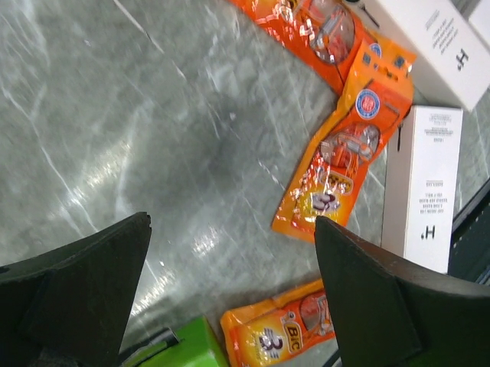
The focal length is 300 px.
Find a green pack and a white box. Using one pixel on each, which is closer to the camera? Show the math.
Green pack: at (184, 348), depth ≈ 23.3 cm
White box: at (423, 186), depth ≈ 28.4 cm
Comparison: 23.3 < 28.4
Closer to the camera: green pack
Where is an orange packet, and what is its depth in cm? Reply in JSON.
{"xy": [338, 168], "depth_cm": 27.5}
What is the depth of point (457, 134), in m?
0.287
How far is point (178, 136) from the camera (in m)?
0.255
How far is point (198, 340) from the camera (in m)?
0.237
